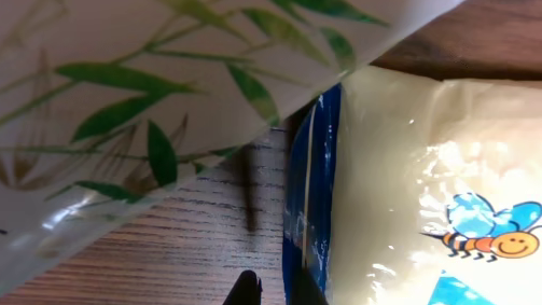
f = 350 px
[request] How far back from the lens is the spot at pixel 441,279? Roughly is fine.
[reply] 3 in
[request] Can you tell how far the spot at pixel 308,163 is from the camera? Roughly is fine.
[reply] 3 in
[request] Tell me if the spot at pixel 448,38 is farther away than the spot at pixel 286,249.
[reply] no
[request] How far do you reckon the spot at pixel 441,279 is from the spot at pixel 448,38? Roughly is fine.
[reply] 2 in
[request] The spot at pixel 267,259 or the spot at pixel 536,246, farther from camera?
[reply] the spot at pixel 267,259
[request] What's the length of the vector from the spot at pixel 308,163 to the spot at pixel 536,246? Roughly is fine.
[reply] 2 in
